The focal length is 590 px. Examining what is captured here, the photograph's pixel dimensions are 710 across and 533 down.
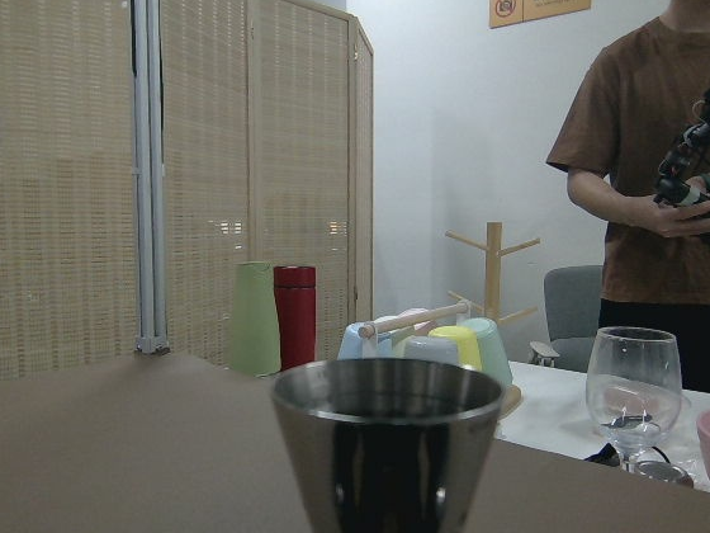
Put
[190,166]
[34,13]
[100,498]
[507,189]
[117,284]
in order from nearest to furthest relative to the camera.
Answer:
1. [100,498]
2. [34,13]
3. [117,284]
4. [190,166]
5. [507,189]

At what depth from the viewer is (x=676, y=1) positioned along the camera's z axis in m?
1.21

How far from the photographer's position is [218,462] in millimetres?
455

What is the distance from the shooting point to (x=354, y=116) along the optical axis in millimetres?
1983

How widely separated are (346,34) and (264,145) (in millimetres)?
524

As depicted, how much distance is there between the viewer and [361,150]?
2.08 metres

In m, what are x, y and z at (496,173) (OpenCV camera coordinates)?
(0.609, -0.402, 2.580)

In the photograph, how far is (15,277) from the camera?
116.7 cm

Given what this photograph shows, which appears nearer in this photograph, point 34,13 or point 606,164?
point 34,13

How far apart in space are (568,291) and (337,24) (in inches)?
46.48

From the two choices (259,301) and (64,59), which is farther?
(64,59)

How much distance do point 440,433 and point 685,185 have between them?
111.8 centimetres

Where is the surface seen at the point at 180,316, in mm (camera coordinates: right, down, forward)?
(-435, 125, 1455)

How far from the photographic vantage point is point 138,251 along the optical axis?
79.3cm

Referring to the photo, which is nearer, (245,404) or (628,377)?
(628,377)

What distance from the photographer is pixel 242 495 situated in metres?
0.40

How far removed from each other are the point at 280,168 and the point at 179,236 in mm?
449

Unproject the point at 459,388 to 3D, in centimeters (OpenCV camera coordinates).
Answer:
(2.6, 3.0, 14.4)

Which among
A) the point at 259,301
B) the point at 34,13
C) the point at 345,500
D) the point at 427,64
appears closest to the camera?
the point at 345,500

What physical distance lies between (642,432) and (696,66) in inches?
38.63

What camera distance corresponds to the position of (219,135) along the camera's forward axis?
61.38 inches

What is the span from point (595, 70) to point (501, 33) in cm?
132.6

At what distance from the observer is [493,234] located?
0.99m
